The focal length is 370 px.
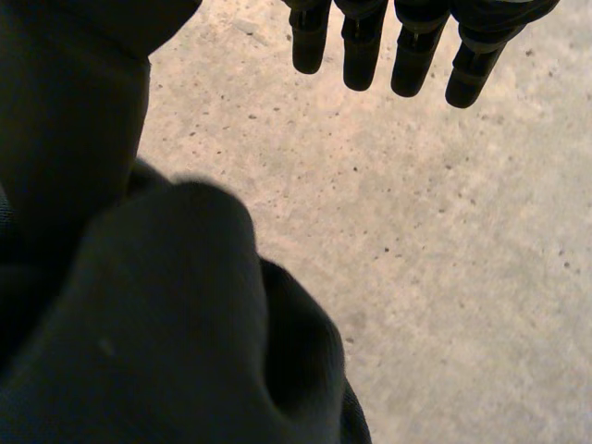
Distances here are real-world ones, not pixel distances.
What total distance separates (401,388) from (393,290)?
137 millimetres

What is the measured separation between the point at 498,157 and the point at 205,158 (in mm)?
465

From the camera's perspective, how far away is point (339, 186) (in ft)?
1.849

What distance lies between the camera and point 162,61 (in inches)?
23.00

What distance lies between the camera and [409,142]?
581mm

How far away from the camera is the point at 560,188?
580 mm

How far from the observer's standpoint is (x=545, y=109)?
0.602m

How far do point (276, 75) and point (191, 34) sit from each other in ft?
0.509

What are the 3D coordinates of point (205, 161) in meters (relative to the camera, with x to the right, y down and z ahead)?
(-0.134, -0.088, 0.560)

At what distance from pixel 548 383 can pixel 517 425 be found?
77 mm

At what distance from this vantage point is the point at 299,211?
554mm

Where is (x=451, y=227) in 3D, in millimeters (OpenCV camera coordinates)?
(245, 13, 561)

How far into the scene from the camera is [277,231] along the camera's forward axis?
0.548 meters

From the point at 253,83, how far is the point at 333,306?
1.214ft

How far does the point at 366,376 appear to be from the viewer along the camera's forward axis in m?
0.519

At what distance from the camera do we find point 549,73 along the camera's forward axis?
24.18 inches

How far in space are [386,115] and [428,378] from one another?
0.406m

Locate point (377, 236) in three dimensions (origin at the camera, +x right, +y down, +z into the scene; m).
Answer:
(0.129, 0.026, 0.553)
